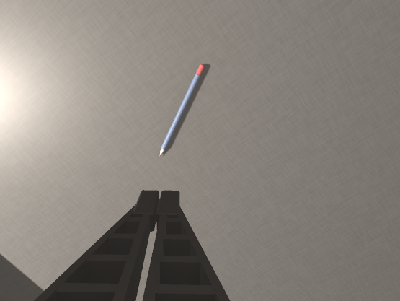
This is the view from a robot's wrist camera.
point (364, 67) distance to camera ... 334 mm
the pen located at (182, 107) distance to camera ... 329 mm
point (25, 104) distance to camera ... 321 mm
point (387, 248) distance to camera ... 435 mm
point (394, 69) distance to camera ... 337 mm
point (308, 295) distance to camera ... 461 mm
